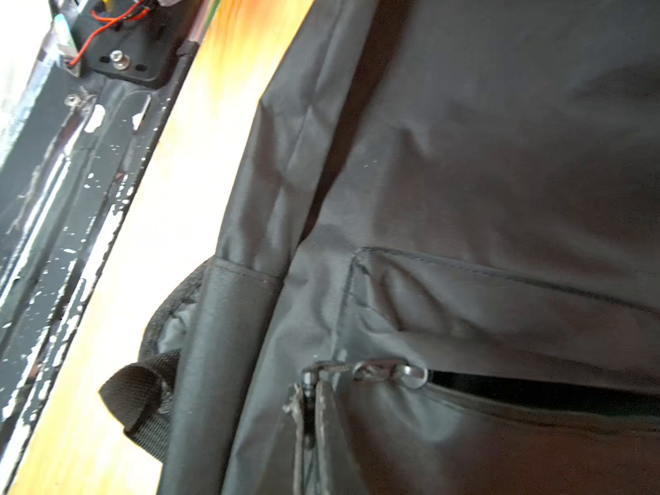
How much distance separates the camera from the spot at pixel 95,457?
16.9 centimeters
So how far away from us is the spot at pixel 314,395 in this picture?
8.5 centimeters
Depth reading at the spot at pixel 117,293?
18.8 centimeters
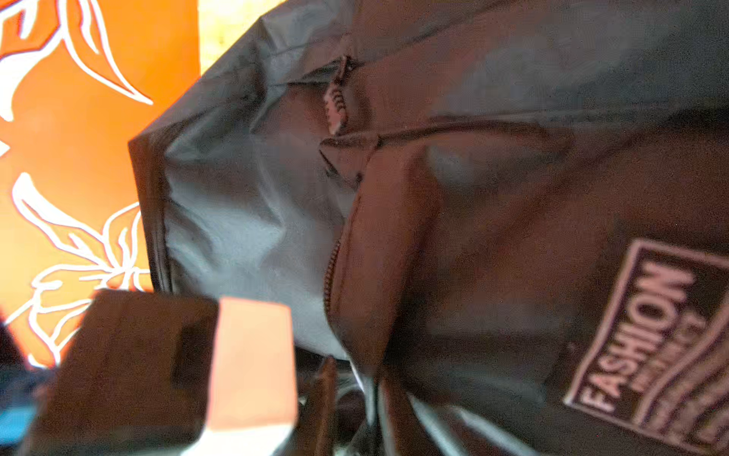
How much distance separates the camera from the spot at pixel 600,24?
7.0 centimeters
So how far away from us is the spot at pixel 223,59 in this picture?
17.4 centimeters
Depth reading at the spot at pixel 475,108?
9.1 centimeters
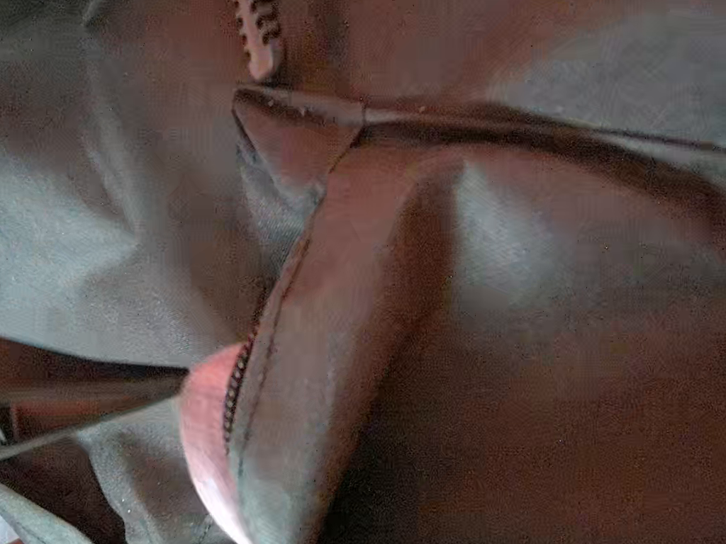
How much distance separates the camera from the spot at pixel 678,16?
7.9 centimeters
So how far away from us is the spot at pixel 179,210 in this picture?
15.4 centimeters
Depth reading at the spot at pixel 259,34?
13.1 centimeters
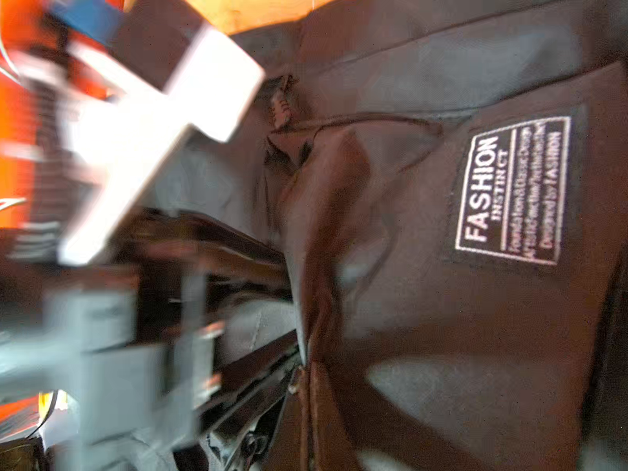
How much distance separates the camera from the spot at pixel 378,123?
12.2 centimeters
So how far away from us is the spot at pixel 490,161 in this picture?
9.0 centimeters
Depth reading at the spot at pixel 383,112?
12.9 centimeters
